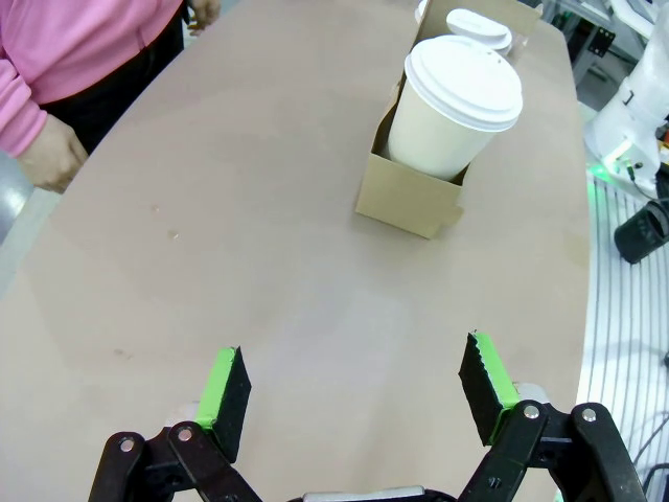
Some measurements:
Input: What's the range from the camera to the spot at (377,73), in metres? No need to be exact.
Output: 0.48
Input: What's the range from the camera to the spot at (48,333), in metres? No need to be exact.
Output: 0.30
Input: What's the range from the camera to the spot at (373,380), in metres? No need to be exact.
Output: 0.31
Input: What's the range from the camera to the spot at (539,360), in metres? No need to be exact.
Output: 0.33
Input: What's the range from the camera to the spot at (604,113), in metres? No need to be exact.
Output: 0.63
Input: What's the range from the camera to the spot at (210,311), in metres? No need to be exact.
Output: 0.32
